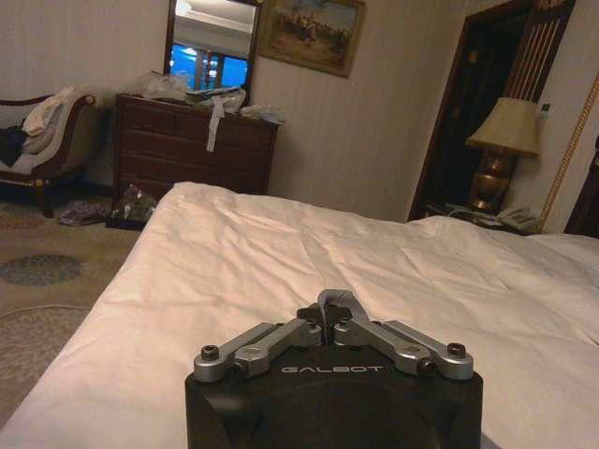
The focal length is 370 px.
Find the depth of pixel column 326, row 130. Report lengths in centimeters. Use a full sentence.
Pixel column 326, row 130 has a depth from the camera of 347.4 cm.
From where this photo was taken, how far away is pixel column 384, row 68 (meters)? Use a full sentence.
Pixel column 384, row 68 has a depth from the camera of 3.391 m.
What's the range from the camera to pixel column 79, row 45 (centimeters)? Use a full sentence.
Looking through the camera, pixel column 79, row 45 is about 289.2 cm away.
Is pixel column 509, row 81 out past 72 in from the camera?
yes
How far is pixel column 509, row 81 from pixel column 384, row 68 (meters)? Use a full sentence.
Pixel column 509, row 81 and pixel column 384, row 68 sit about 1.113 m from each other.
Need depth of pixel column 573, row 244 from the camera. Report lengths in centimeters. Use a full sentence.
The range from the camera to pixel column 573, row 244 is 165.7 cm.
